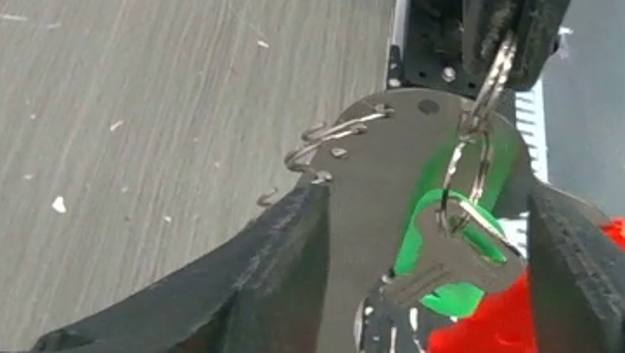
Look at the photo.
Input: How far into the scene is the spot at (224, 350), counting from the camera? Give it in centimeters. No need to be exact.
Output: approx. 8 centimeters
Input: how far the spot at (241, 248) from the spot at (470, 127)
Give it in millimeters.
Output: approx. 57 millimeters
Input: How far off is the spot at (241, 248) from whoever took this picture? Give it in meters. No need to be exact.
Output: approx. 0.11 meters
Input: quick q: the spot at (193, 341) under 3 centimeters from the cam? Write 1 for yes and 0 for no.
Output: 0
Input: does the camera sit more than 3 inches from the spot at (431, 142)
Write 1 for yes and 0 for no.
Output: 1
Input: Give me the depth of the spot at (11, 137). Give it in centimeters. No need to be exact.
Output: approx. 50 centimeters
